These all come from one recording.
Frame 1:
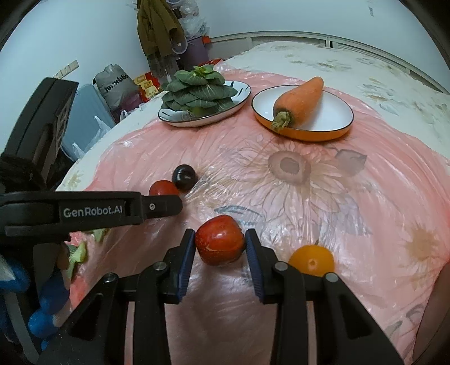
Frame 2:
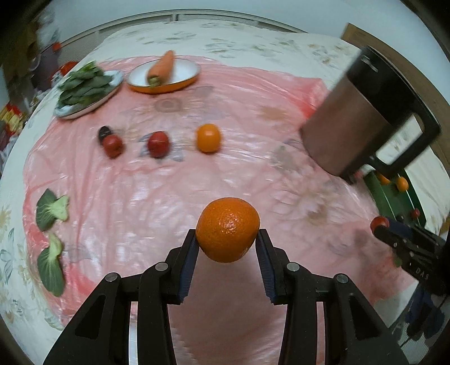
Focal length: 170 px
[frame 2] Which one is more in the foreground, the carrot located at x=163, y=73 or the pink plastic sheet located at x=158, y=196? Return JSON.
{"result": "pink plastic sheet"}
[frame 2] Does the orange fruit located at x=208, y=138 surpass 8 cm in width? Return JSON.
{"result": false}
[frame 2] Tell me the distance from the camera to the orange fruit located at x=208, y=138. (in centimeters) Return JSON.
{"result_cm": 22.2}
